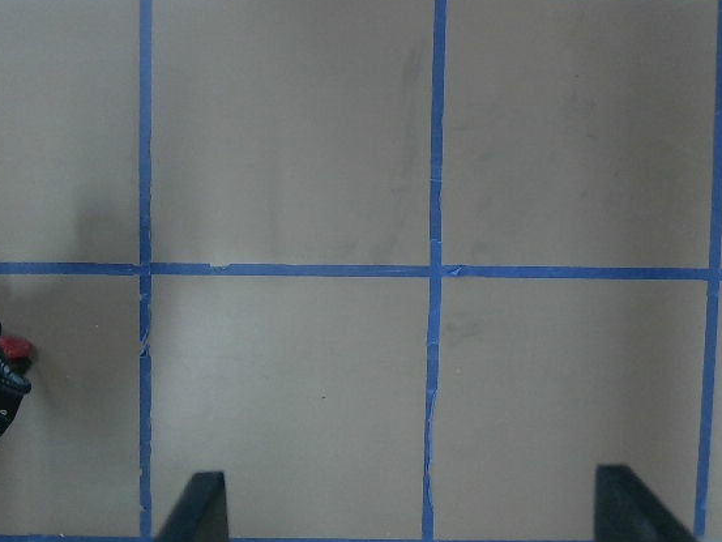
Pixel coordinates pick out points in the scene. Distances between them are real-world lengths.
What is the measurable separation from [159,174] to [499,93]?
28.9 cm

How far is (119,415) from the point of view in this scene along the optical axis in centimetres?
51.4

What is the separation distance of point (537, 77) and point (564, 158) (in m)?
0.070

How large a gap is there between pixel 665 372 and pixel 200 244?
0.406m

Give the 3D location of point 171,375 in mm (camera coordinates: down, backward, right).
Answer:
(88, -512, -160)

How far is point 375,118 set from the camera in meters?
0.500

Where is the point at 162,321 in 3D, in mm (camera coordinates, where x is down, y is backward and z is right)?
(43, -509, -167)

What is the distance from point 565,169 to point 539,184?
0.082 ft

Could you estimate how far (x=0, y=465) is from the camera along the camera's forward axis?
0.516 m

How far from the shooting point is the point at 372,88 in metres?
0.498

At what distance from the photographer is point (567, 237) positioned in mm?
507

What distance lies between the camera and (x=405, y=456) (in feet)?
1.697

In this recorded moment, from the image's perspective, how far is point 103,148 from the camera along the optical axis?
501mm

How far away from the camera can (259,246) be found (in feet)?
1.660

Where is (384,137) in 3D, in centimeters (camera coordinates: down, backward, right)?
(-11.0, -50.1, 1.9)

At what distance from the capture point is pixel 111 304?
0.508m

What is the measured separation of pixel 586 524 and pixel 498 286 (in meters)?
0.219

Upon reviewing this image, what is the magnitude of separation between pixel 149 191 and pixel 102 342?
0.134 metres
